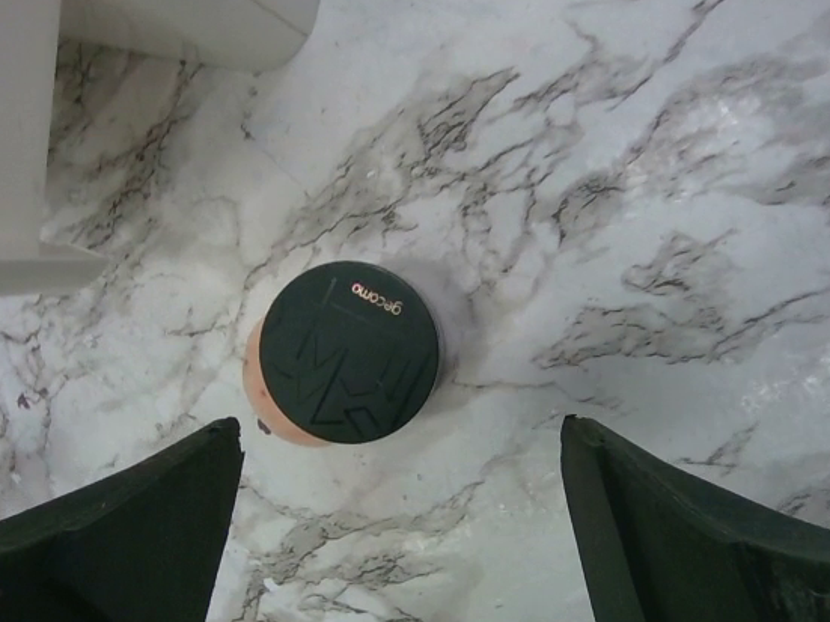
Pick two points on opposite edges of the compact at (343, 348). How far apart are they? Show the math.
Actual size ~ 6.1 cm
Edges: (343, 262), (343, 442)
Apparent size = 442 - 262 = 180 px
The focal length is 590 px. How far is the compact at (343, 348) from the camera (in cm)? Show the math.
Distance = focal length * actual size / apparent size = 590 * 6.1 / 180 = 20.0 cm
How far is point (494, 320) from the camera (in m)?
0.22
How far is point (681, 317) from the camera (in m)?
0.19
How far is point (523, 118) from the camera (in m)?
0.20
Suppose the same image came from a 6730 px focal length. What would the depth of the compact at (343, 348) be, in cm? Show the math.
Distance = focal length * actual size / apparent size = 6730 * 6.1 / 180 = 228.1 cm
